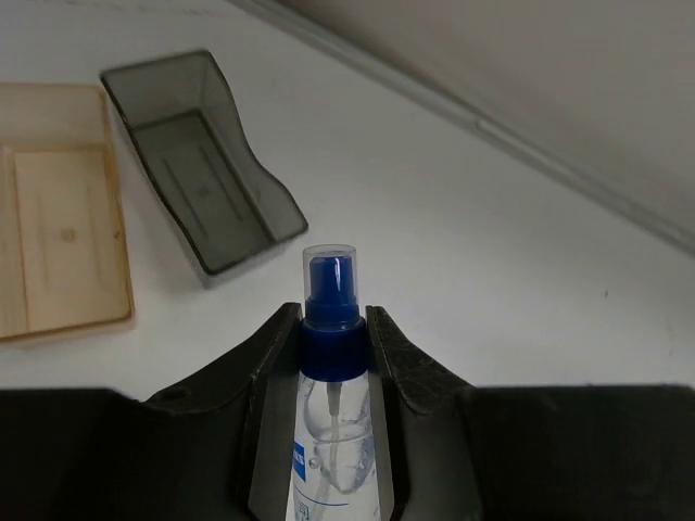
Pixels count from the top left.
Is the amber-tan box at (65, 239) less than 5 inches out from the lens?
No
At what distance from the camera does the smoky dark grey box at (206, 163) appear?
14 inches
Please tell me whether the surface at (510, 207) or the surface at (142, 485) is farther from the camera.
The surface at (510, 207)
